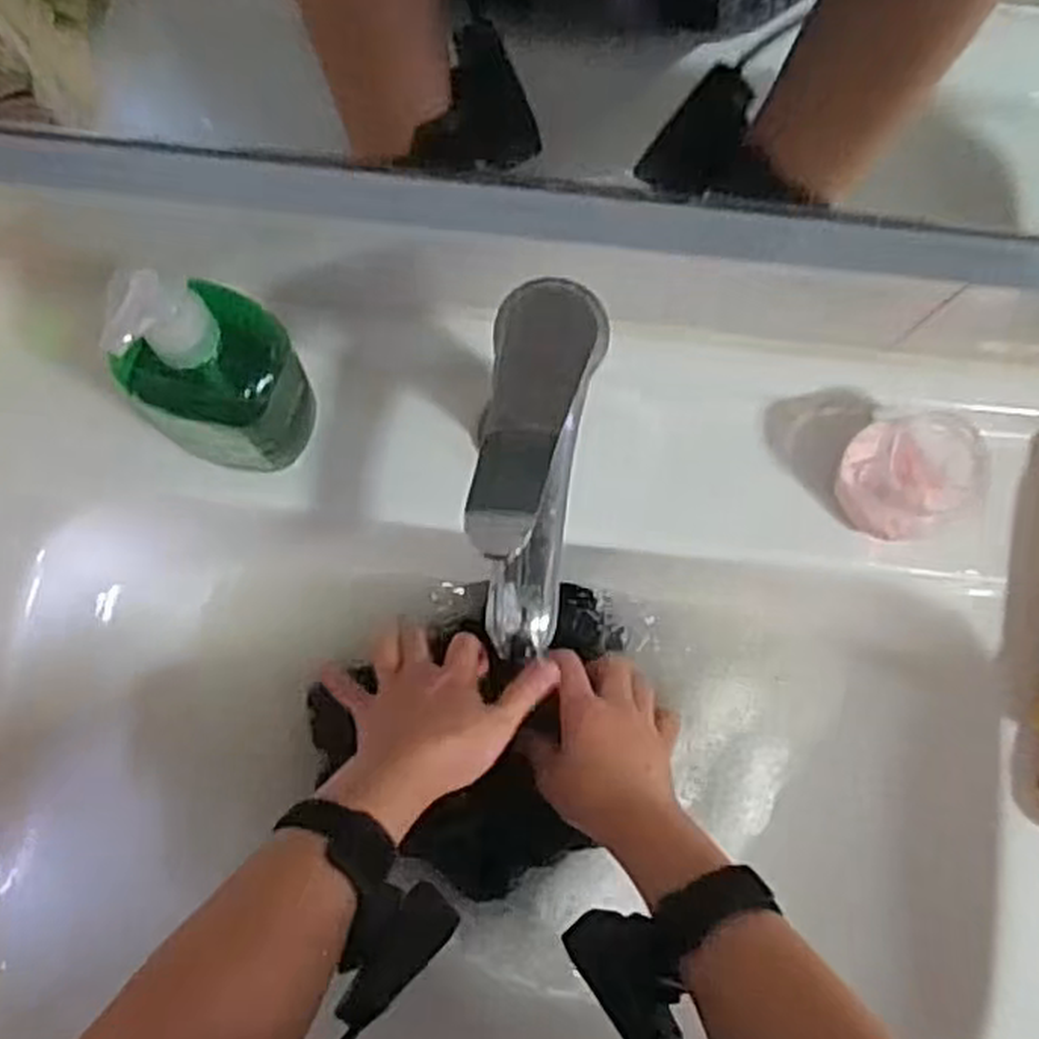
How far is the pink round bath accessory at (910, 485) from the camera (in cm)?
49.4
